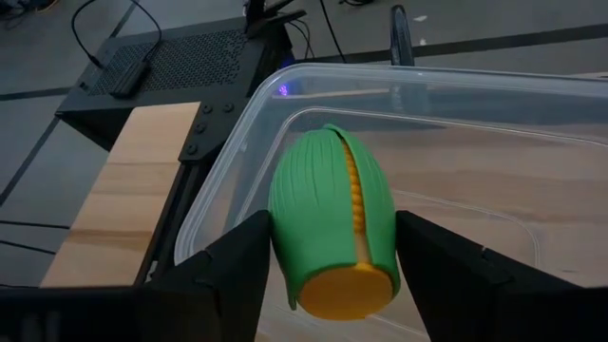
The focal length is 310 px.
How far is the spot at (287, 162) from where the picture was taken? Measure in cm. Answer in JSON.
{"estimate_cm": 11.0}
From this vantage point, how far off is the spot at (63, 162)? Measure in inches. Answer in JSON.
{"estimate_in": 64.6}
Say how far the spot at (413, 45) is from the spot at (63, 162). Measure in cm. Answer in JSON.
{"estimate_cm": 189.7}
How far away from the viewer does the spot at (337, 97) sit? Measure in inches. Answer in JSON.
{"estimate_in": 6.3}
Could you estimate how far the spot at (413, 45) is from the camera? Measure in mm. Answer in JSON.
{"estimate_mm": 1410}
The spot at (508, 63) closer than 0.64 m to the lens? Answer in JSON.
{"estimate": false}
